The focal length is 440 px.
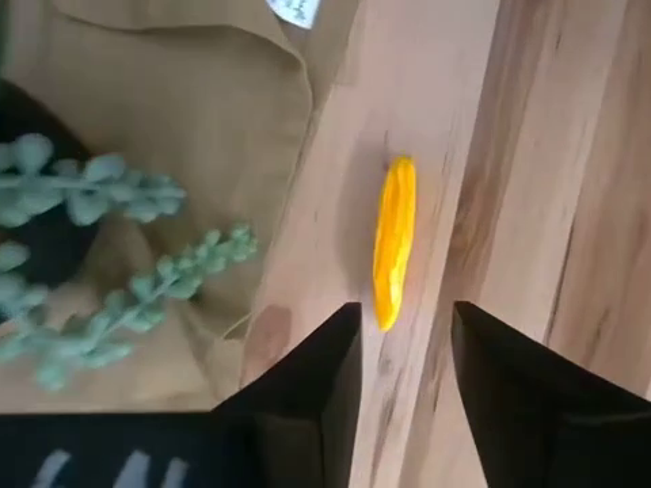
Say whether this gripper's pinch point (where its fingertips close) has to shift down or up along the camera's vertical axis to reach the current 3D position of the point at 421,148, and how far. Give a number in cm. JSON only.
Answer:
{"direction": "up", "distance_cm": 5.5}

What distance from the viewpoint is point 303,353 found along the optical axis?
0.253 feet

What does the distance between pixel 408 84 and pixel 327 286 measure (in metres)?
0.08

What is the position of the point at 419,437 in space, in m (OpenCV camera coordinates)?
(0.039, 0.080, 0.177)

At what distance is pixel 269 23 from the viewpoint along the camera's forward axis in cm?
15.2

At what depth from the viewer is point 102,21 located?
0.18 meters

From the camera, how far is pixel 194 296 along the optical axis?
18.2 cm

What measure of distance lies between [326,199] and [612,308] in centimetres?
11.7

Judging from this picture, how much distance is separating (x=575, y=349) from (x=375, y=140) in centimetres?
11.2

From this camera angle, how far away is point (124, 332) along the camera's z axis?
18.2 cm

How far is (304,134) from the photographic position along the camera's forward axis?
17.1 centimetres

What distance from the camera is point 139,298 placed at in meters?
0.17

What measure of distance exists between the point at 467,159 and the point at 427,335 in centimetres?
7.0

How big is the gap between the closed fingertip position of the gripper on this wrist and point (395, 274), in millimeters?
54

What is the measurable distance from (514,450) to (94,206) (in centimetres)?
12.9

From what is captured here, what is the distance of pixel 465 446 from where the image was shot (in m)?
0.17

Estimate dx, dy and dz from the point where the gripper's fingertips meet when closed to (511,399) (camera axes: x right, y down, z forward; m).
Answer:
(0.008, 0.006, -0.039)

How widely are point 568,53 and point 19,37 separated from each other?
0.698 ft

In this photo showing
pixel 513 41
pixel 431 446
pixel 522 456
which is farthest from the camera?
pixel 431 446

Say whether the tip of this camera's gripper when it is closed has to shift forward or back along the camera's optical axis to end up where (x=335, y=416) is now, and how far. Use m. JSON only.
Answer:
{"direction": "back", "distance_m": 0.040}

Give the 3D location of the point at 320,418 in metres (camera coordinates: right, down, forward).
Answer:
(0.000, 0.023, 0.059)

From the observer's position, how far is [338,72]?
168 mm

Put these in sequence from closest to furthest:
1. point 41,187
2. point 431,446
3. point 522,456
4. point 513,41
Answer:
point 522,456 → point 41,187 → point 513,41 → point 431,446

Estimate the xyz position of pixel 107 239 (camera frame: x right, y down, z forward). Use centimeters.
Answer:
(-8.6, -0.2, 18.4)

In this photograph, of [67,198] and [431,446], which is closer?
[67,198]

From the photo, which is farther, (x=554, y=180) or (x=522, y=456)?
(x=554, y=180)
